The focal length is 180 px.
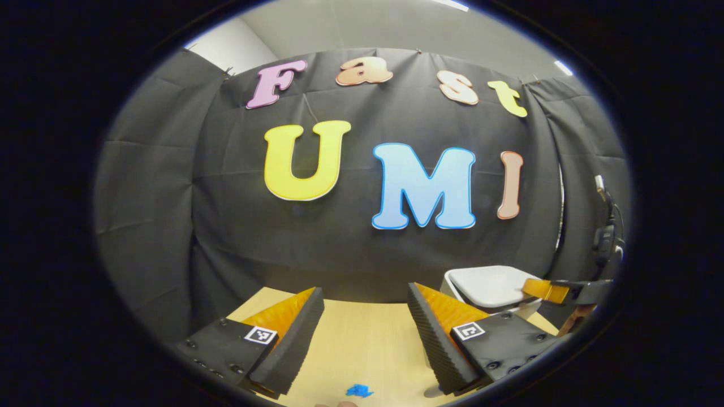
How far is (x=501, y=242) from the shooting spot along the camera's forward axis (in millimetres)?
538

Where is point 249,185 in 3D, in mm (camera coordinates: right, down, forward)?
(-463, -116, 637)

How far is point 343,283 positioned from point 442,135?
2.388 feet

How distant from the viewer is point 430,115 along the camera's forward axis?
0.553 m

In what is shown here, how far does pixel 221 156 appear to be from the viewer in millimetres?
647

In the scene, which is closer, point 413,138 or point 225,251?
point 413,138

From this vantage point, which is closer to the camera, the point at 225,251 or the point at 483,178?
the point at 483,178

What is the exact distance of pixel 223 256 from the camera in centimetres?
69.1

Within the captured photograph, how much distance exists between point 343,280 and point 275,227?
0.348m

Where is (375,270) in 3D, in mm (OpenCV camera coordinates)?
(50, 250, 622)

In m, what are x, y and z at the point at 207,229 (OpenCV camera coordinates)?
(-0.812, 0.118, 0.685)

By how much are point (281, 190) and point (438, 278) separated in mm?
694

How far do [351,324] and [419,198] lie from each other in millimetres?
561

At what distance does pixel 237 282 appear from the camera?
0.703m

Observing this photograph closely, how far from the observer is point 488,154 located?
0.537 metres

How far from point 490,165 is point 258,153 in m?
0.922

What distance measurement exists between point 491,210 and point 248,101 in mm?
1233

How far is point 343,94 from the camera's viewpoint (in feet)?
1.901

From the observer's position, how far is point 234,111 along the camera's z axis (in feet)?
2.078

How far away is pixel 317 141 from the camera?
0.605 meters
